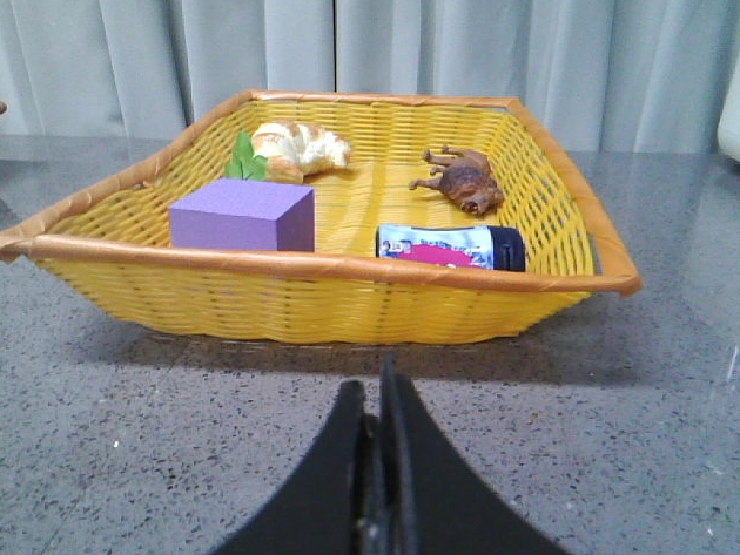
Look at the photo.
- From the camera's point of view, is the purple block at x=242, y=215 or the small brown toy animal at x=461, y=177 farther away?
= small brown toy animal
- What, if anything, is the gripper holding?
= The gripper isn't holding anything.
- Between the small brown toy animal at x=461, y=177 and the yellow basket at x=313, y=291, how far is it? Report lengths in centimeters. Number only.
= 25
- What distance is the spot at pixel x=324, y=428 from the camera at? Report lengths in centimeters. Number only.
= 9
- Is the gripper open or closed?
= The gripper looks closed, with its two dark fingers together or nearly so.
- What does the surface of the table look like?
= The table is dark grey with a fine pattern of lighter speckles.
